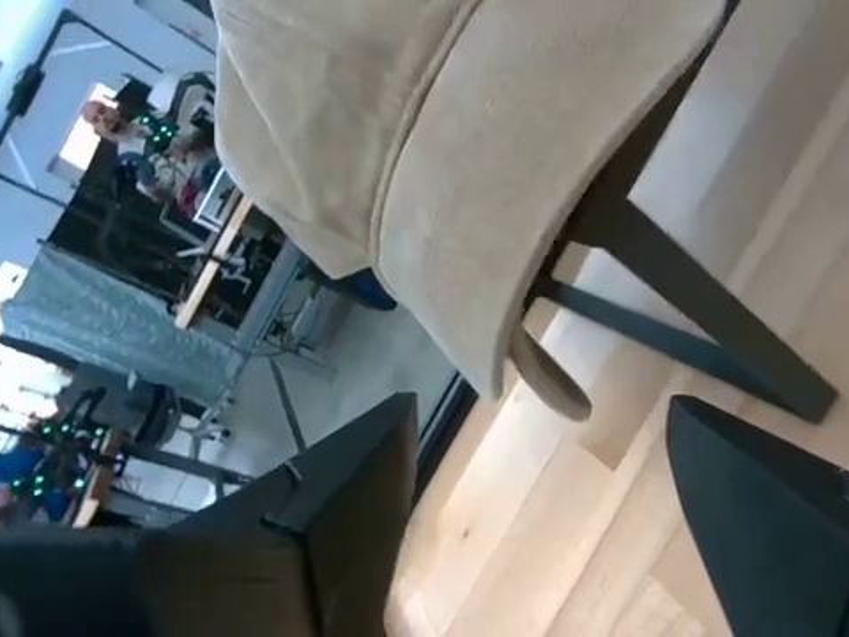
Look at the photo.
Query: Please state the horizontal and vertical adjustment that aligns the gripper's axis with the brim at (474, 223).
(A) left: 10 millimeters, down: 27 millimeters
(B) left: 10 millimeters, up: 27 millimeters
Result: B
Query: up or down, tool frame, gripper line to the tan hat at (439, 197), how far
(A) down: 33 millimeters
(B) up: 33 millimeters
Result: B
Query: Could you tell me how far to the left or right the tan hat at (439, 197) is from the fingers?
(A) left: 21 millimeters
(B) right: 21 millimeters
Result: A
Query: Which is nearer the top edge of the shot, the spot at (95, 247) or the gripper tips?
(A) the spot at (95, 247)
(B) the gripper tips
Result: A
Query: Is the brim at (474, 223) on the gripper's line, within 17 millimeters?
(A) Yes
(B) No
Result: B
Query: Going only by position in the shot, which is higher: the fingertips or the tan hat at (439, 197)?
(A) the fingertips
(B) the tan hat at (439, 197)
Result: B
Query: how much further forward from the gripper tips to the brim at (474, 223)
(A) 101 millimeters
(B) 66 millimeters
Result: B
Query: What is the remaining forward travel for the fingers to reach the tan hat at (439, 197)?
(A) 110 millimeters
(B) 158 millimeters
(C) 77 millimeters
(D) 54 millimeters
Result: C
